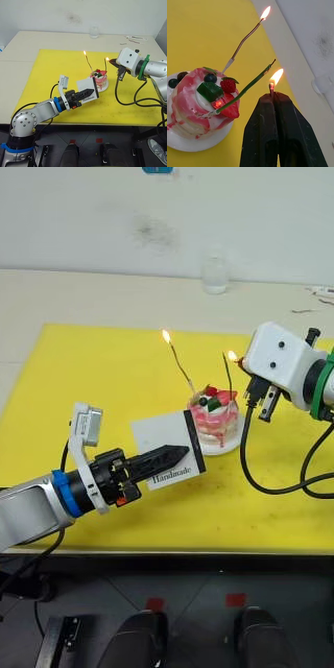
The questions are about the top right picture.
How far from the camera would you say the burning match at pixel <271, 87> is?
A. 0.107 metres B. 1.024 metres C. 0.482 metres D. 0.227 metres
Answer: A
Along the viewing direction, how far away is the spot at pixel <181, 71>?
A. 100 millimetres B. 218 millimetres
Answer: B
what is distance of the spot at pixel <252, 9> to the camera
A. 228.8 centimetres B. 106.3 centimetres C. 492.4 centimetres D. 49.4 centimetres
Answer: D
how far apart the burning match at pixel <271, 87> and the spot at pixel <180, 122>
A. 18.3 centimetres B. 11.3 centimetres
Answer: B
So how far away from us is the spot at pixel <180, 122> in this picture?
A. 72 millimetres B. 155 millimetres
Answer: B
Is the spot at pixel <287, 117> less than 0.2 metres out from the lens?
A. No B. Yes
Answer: B
